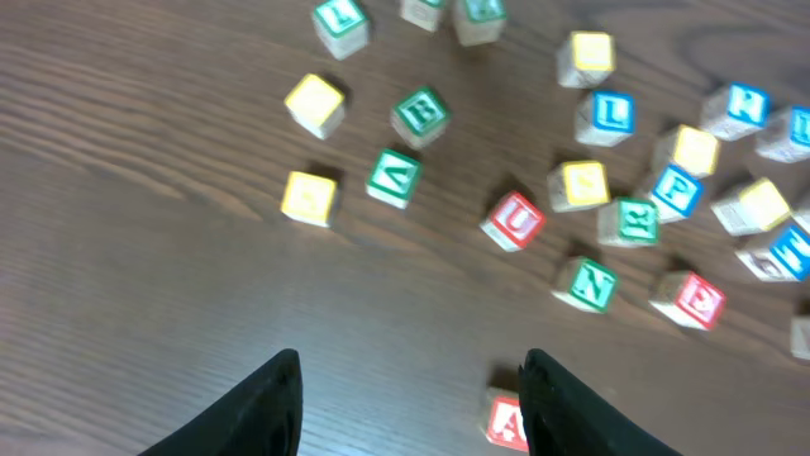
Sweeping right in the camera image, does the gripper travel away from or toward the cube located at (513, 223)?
toward
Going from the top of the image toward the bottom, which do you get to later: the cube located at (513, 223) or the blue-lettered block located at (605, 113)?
the cube
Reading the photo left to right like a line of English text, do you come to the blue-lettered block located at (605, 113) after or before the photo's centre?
after
